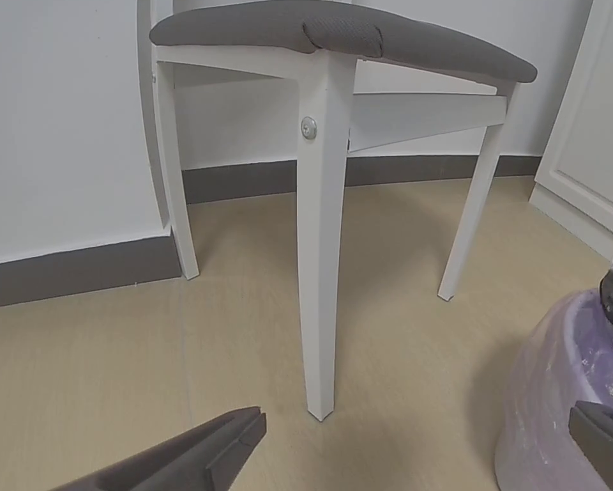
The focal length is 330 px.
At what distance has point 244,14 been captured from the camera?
0.202 m

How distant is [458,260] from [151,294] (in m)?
0.559

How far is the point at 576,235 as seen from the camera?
785 mm

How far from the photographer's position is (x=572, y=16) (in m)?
0.771

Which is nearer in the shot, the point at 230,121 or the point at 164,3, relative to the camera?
the point at 164,3

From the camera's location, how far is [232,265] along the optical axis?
26.53 inches

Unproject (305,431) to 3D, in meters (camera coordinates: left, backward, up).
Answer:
(0.012, -0.401, -0.237)

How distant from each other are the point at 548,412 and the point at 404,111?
0.885ft

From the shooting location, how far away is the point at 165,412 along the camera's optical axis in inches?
16.68

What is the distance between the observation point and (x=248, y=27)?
0.643ft

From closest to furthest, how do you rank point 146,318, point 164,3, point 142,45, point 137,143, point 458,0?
point 164,3 < point 142,45 < point 137,143 < point 146,318 < point 458,0

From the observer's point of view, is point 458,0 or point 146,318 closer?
point 146,318

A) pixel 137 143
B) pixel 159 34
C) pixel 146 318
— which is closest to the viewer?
pixel 159 34

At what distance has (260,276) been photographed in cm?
65.1

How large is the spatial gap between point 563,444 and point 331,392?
265 millimetres

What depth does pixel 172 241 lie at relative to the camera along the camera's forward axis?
0.598 meters

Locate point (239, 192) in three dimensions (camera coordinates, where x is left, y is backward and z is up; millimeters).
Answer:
(177, -888, 138)

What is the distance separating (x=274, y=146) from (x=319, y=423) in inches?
26.11

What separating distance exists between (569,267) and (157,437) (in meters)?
0.924

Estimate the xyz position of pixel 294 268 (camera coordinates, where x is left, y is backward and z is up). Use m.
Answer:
(0.025, -0.670, -0.046)

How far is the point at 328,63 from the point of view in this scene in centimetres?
17.4

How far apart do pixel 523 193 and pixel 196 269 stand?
3.552 ft

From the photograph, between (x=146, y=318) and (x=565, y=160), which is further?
(x=565, y=160)
